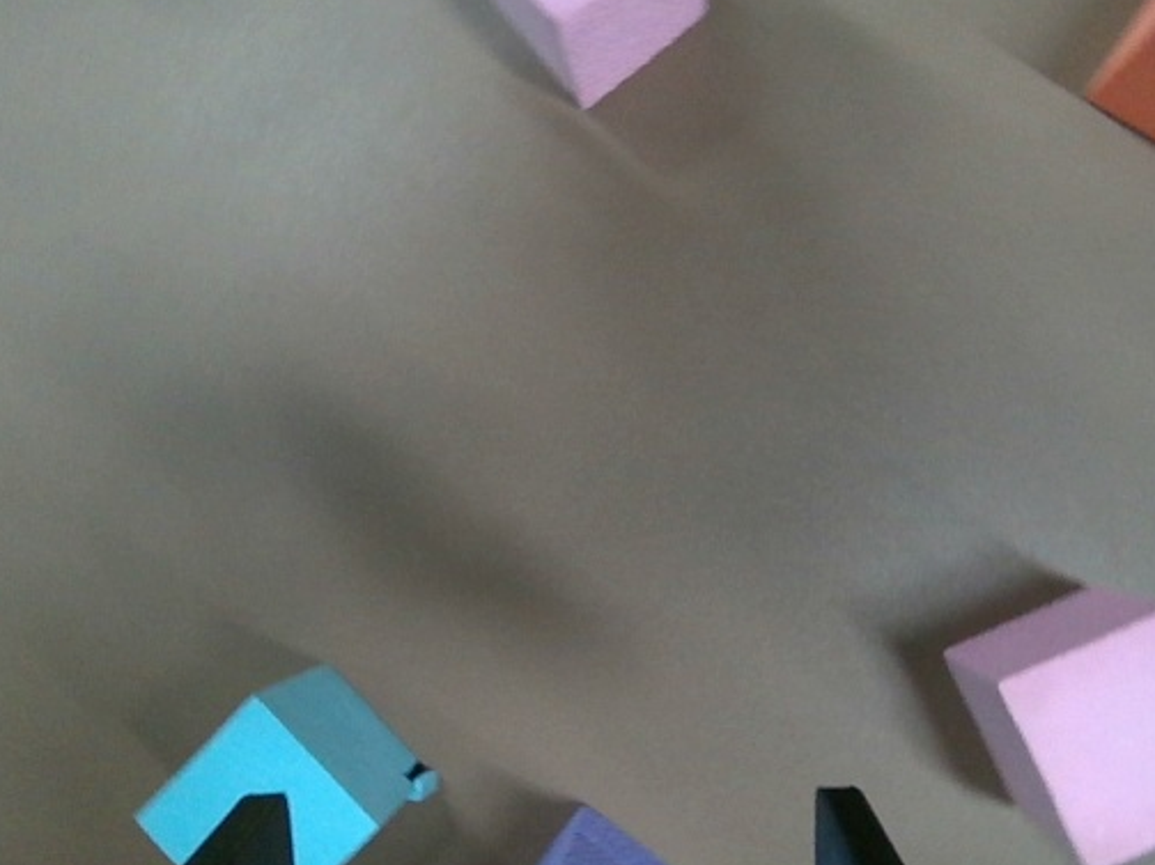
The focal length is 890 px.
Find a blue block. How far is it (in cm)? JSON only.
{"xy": [304, 739], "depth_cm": 29.1}
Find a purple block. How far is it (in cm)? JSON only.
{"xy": [1110, 728], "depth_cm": 26.4}
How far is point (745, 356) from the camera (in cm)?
33.9
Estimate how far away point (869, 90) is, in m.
0.339
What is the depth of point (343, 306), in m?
0.355
